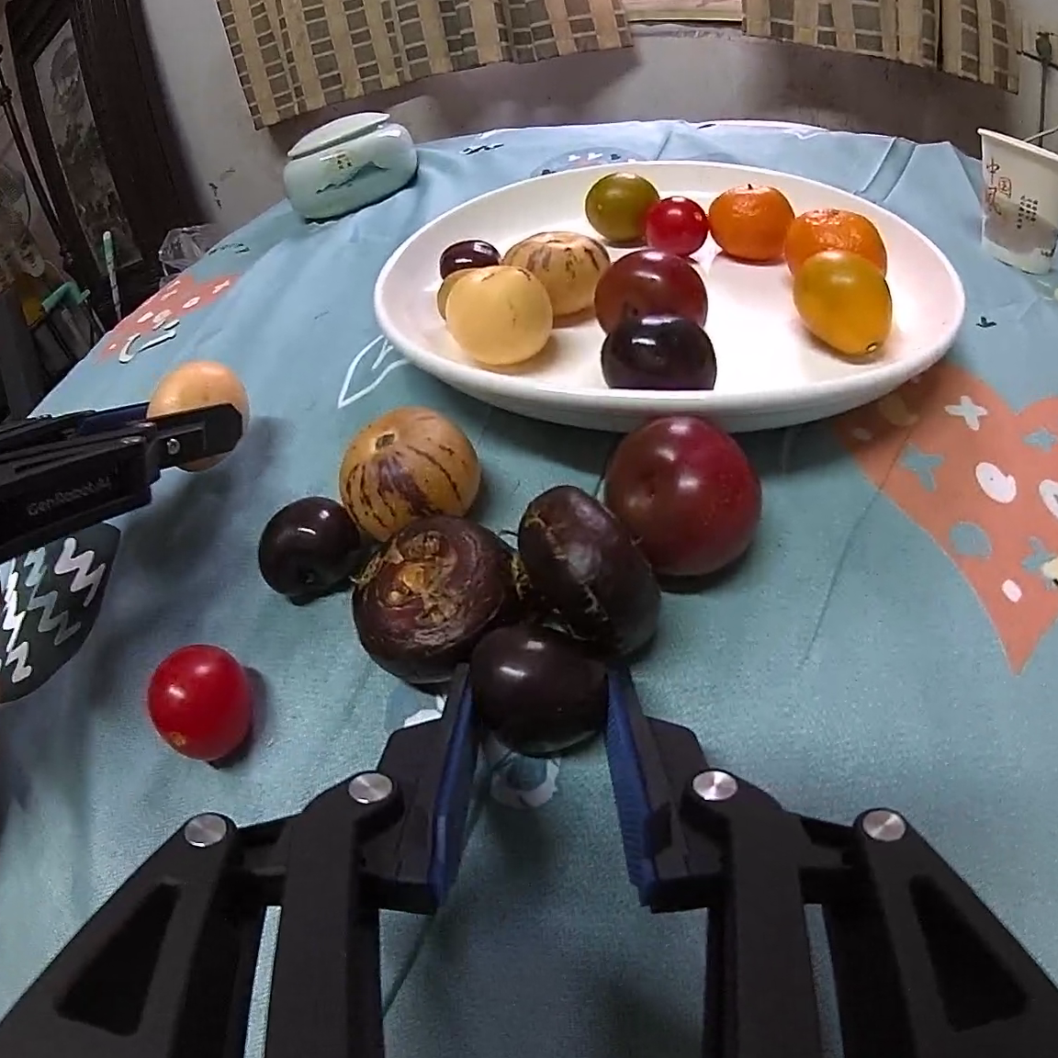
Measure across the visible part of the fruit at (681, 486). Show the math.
Actual size ≈ 3.9 cm
Edges: (638, 428), (735, 560)
Size in the image = √((735 − 638)² + (560 − 428)²) = 164 px
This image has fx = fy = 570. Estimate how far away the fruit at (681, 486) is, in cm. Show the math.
Depth = focal length × actual size ÷ size in the image = 570 × 3.9 ÷ 164 = 13.6 cm
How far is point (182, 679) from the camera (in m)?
0.121
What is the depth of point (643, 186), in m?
0.247
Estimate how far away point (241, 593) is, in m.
0.170
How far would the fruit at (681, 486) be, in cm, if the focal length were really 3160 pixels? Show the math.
Depth = focal length × actual size ÷ size in the image = 3160 × 3.9 ÷ 164 = 75.1 cm
